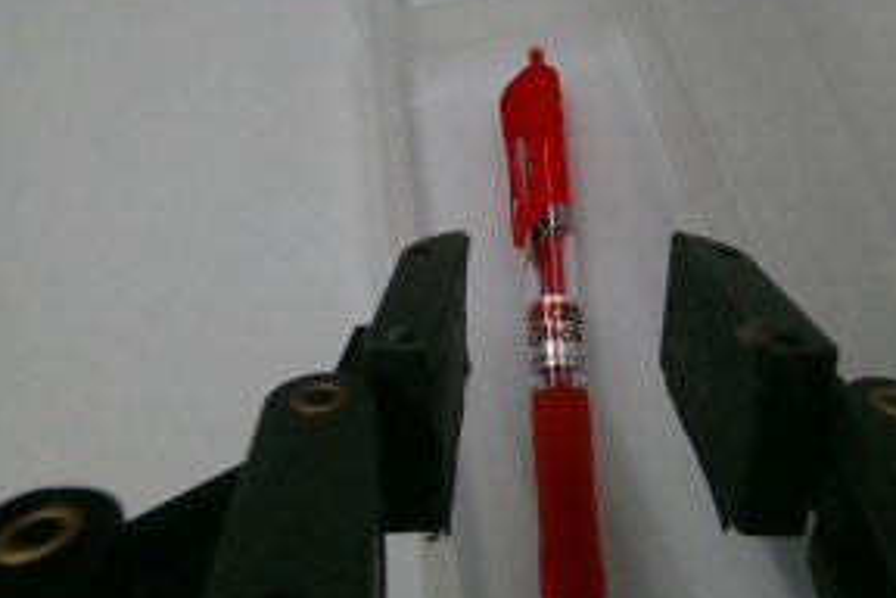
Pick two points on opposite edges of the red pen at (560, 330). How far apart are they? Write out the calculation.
Physical size ≈ 1.1 cm
Endpoints: (529, 333), (581, 328)
Apparent size = sqrt((581 - 529)^2 + (333 - 328)^2) = 52 px
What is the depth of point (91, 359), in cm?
16.3
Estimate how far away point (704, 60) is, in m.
0.18
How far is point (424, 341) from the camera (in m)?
0.07
